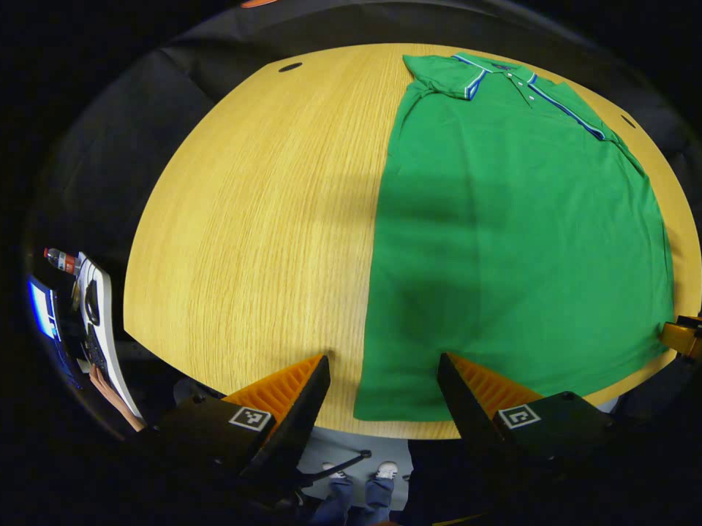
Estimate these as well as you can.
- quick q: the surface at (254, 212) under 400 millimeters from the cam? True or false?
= True
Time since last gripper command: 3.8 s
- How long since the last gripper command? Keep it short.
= 3.8 s
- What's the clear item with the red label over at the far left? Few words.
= a plastic bottle
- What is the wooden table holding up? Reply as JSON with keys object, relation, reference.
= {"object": "green shirt", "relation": "on", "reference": "wooden table"}
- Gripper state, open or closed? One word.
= Open
